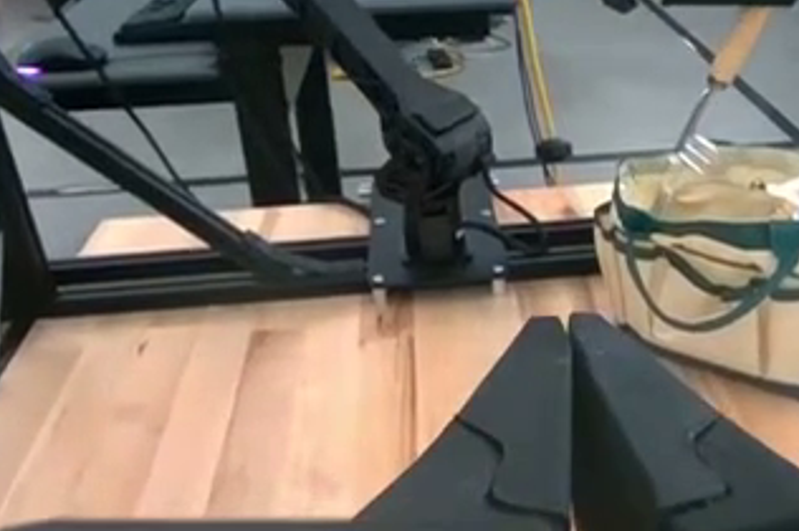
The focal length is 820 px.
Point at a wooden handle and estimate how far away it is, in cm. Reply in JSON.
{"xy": [754, 18], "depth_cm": 53.0}
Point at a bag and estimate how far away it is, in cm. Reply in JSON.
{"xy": [737, 289], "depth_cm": 56.5}
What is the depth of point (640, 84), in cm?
373.0
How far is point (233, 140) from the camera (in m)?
3.261
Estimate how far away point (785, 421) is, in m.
0.581
